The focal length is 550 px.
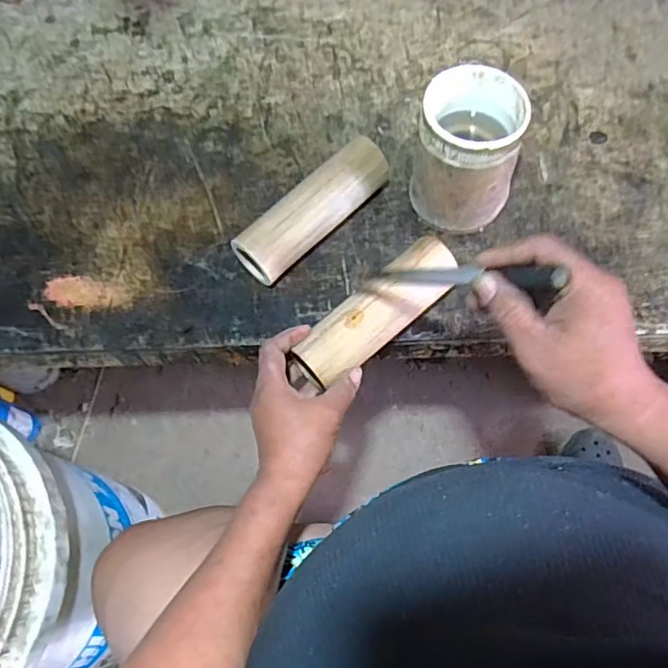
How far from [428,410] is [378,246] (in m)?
0.53

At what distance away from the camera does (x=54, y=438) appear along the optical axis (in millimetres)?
1127

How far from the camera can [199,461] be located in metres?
1.06

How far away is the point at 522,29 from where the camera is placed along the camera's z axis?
746 mm

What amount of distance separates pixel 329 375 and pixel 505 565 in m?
0.26

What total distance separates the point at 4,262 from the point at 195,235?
21.0 cm

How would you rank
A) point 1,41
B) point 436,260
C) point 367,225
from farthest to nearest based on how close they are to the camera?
point 1,41
point 367,225
point 436,260

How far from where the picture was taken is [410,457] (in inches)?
40.19

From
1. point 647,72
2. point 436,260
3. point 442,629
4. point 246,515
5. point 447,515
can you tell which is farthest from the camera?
point 647,72

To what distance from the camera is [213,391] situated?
44.19 inches

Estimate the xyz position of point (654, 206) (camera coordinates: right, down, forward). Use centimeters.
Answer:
(35.3, -13.4, 60.2)

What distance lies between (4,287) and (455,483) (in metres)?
0.54

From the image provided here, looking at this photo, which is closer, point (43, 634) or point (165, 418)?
point (43, 634)

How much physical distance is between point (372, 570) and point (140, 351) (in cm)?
38.3

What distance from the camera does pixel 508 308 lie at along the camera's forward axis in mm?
336

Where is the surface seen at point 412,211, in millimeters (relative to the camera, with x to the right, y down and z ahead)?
(90, -127, 624)

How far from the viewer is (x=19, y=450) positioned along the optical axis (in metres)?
0.65

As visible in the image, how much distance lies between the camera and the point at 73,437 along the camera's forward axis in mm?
1132

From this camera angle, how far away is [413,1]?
2.572 feet

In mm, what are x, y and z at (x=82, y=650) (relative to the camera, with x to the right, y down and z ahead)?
(-338, 430, 705)

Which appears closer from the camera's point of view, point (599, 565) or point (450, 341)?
point (599, 565)

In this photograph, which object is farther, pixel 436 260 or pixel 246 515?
pixel 436 260

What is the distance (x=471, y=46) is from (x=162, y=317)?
0.51m
